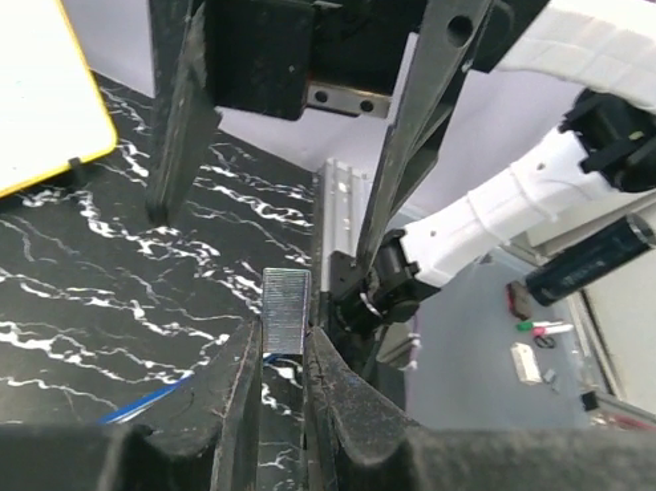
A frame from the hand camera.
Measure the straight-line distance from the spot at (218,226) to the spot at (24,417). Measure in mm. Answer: 314 millimetres or so.
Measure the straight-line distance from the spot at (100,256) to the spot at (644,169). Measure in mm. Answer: 507 millimetres or so.
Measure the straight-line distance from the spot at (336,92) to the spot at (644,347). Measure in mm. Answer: 2477 millimetres or so.
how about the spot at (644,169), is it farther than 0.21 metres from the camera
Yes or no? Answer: yes
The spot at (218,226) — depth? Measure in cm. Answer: Estimated at 64.6 centimetres.
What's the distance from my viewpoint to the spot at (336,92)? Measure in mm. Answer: I'd estimate 223 millimetres.
